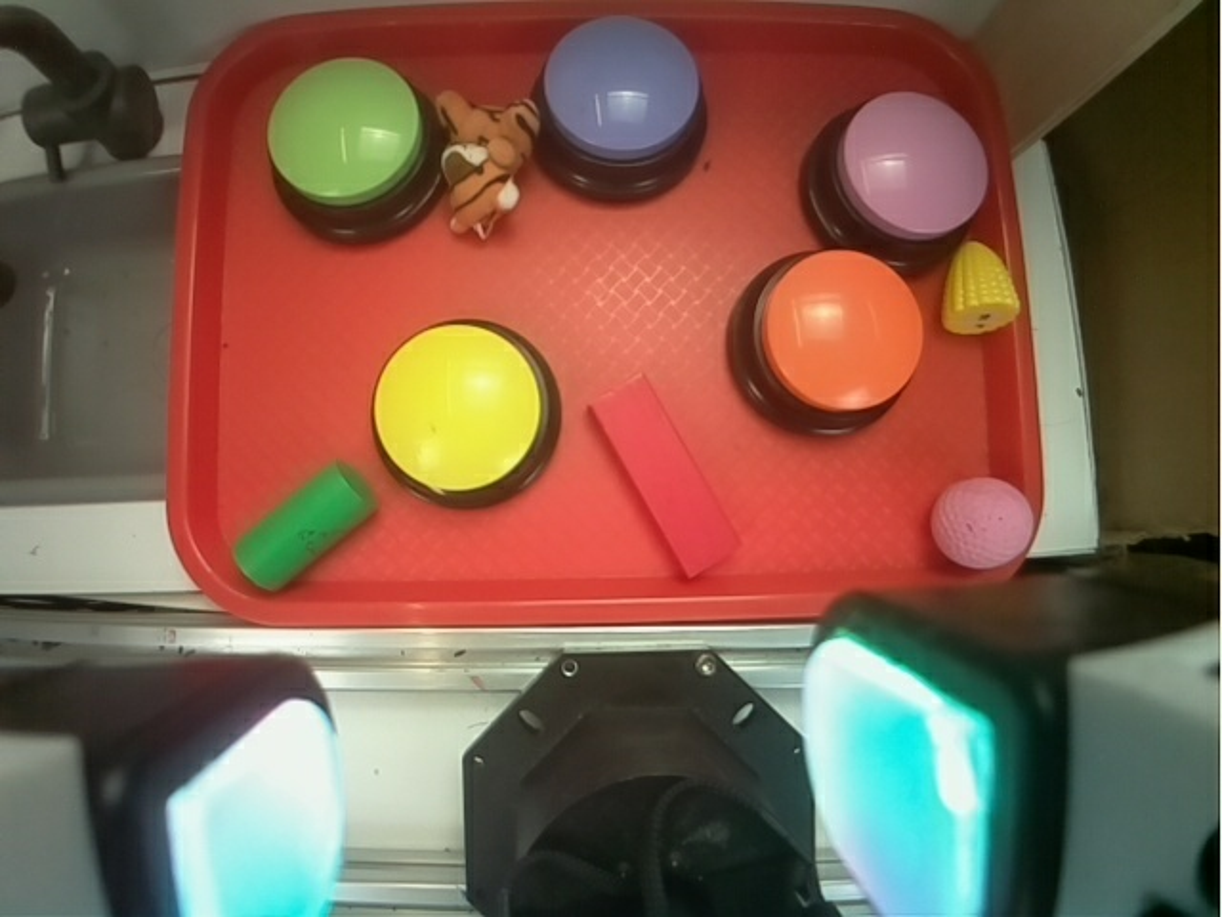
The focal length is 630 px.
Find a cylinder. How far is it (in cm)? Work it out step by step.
Pixel: (302, 526)
Opposite edges: (247, 576), (361, 480)
Span in the image = √((361 - 247)² + (576 - 480)²) = 149 px
Physical span ≈ 6.6 cm
Distance from the camera = focal length × physical span / span in the image = 630 × 6.6 / 149 = 27.9 cm
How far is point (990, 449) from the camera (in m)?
0.317
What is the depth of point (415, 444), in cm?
26.8
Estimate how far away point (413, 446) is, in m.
0.268
